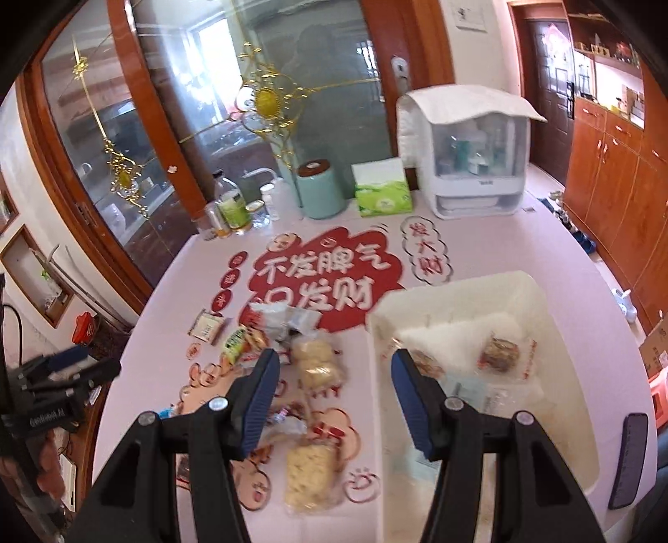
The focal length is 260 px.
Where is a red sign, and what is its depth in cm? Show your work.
Location: (339, 274)
Edges: (259, 298), (401, 264)
Size in pixels = √((401 - 259)² + (298 - 264)²) = 146 px
True size ≈ 28.9 cm
Distance = focal length × true size / size in pixels = 260 × 28.9 / 146 = 51.5 cm
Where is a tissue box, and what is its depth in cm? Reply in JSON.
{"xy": [381, 185], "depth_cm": 57.1}
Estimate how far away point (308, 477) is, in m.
0.235
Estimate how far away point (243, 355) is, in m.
0.399
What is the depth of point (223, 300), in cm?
52.3
